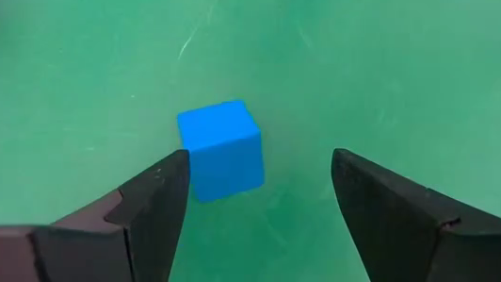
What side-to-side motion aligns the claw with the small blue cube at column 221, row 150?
left by 0.014 meters
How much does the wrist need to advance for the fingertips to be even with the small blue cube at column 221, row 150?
0.006 meters
